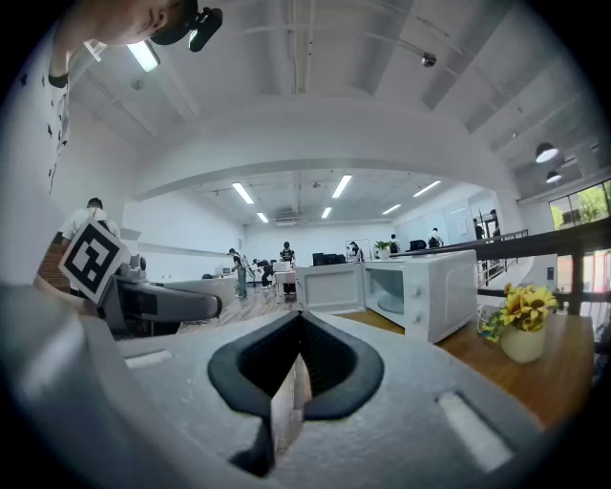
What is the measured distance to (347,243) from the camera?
515.7 cm

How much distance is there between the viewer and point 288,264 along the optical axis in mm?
3619

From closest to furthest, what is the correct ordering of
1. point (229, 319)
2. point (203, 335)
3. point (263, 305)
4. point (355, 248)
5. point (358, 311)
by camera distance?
point (203, 335), point (358, 311), point (229, 319), point (263, 305), point (355, 248)

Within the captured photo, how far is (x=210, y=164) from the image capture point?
56.37 inches

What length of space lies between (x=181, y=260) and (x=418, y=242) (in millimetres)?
5102

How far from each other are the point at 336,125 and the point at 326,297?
2062 millimetres

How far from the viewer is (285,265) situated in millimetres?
3567

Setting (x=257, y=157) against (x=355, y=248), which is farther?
(x=355, y=248)

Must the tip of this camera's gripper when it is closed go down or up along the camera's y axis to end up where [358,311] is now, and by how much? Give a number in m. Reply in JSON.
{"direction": "down", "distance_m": 0.291}

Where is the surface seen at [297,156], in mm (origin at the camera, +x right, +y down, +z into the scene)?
(-70, -1001, 1503)

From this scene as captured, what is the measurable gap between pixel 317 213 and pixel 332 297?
466.0 centimetres

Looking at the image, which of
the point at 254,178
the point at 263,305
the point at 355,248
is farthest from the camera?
the point at 355,248

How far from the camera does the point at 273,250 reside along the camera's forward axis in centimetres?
509.4

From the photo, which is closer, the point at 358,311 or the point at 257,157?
the point at 358,311

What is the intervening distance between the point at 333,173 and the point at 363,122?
1.953 m

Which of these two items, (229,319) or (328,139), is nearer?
(328,139)

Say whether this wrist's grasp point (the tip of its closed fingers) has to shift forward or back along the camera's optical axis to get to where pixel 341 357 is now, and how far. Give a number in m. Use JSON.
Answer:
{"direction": "back", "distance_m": 0.043}

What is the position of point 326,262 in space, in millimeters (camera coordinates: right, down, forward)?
(309, 240, 1886)

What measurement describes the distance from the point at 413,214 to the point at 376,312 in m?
5.671

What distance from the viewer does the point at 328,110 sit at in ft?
5.245

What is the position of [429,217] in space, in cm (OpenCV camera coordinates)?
(429.0, -91.5, 400.4)

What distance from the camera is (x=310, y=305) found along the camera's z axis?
2.339ft

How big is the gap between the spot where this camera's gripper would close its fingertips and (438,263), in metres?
0.409

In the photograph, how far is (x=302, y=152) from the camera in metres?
1.511

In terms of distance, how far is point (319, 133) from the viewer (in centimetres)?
154.9

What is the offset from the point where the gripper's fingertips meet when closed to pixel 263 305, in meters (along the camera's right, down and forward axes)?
(-0.856, 1.282, 2.864)

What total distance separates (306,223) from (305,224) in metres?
0.079
